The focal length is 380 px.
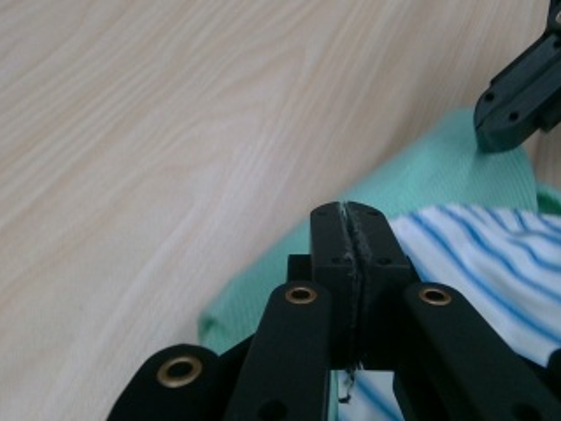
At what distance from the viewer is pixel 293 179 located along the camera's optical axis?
7.40 inches

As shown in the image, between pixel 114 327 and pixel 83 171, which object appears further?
pixel 83 171

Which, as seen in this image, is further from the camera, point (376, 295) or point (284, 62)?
point (284, 62)

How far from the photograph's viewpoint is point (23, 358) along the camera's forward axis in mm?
143

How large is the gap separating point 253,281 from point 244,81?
126 mm

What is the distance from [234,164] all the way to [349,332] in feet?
0.42

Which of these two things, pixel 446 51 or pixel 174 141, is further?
pixel 446 51

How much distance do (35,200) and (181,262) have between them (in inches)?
2.82

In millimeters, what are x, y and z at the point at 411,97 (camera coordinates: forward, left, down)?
(223, -79, -68)

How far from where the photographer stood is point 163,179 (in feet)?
0.60

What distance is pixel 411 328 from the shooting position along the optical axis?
66mm

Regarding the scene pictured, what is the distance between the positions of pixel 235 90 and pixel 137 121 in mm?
55

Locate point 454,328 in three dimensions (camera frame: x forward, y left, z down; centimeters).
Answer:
(5.9, -2.8, 1.9)

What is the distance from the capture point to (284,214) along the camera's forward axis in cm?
17.7

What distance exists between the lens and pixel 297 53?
237mm

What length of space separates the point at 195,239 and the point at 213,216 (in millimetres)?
13

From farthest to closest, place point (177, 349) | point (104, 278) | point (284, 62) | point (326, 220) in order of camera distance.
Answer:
1. point (284, 62)
2. point (104, 278)
3. point (326, 220)
4. point (177, 349)

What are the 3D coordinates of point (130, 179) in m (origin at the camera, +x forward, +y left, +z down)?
(0.183, 0.069, -0.014)

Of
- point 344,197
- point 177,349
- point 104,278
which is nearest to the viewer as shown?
point 177,349

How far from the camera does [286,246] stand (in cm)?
16.1

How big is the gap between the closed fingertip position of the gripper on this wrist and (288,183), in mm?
78

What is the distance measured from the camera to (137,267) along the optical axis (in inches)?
6.36

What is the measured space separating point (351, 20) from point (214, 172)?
15.6 cm

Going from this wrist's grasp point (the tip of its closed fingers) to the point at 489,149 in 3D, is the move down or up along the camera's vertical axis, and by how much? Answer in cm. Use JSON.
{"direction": "up", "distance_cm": 3.0}

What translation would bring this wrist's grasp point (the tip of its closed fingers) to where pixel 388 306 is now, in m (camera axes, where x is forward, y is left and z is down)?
(-0.037, -0.003, 0.012)

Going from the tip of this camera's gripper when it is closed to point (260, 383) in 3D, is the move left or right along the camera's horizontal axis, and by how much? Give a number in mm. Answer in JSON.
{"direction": "left", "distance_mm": 21}

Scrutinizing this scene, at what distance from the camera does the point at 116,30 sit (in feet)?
0.78
